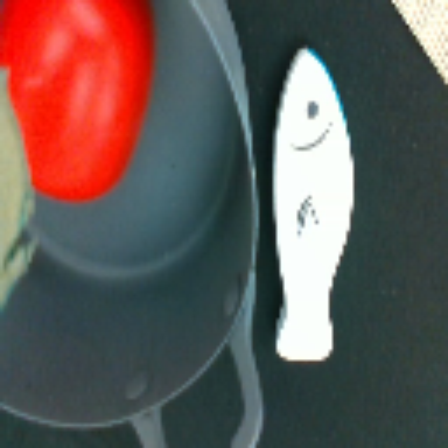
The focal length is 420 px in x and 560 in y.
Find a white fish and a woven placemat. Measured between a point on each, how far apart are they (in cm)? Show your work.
White fish: at (313, 162), depth ≈ 16.1 cm
Woven placemat: at (428, 19), depth ≈ 15.7 cm
Gap in the image plane ≈ 5.6 cm
Depth gap = 16.1 − 15.7 = 0.4 cm
Straight-line distance = √(gap in the image plane² + depth gap²) = √(5.6² + 0.4²) = 5.6 cm
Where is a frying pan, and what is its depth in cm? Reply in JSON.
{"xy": [127, 299], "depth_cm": 18.6}
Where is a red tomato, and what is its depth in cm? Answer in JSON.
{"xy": [82, 71], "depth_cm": 14.9}
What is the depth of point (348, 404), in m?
0.219
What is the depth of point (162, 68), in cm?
15.7
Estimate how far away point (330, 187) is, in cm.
16.4
